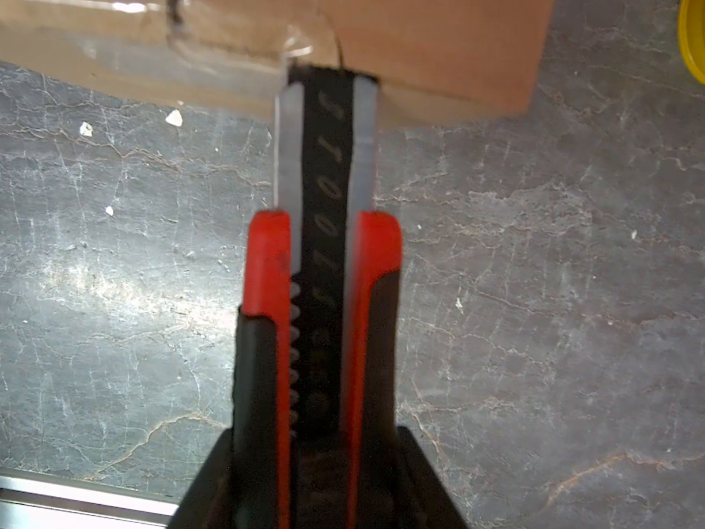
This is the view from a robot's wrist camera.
The nearer to the camera, of pixel (x=492, y=473) and pixel (x=401, y=510), is pixel (x=401, y=510).
The nearer to the camera, of pixel (x=42, y=86) and pixel (x=678, y=318), is pixel (x=42, y=86).
From where the picture was taken, pixel (x=588, y=352) is about 33 centimetres away.
Pixel (x=648, y=243) appears at a camera distance of 31 centimetres.
In the real scene, pixel (x=588, y=352) and pixel (x=694, y=317) are separated by 9 centimetres, point to point.
The straight-line distance between pixel (x=492, y=473) and pixel (x=678, y=318) is 19 centimetres.
Along the camera's viewing axis, pixel (x=694, y=317) is 35 centimetres out.
